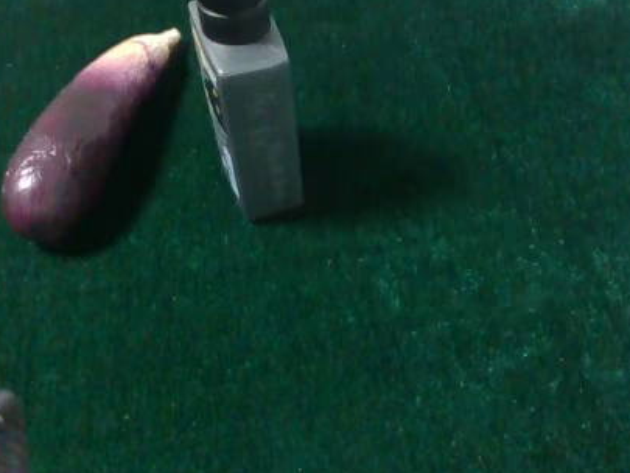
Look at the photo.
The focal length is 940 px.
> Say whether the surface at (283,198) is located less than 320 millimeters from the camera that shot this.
no
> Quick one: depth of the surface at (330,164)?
Maybe 51.8 centimeters.
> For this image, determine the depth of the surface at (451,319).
Roughly 45.0 centimeters from the viewpoint.
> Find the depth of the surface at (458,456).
Close to 40.6 centimeters.
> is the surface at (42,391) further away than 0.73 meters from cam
no
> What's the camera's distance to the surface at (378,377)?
I'd estimate 43.2 centimeters.
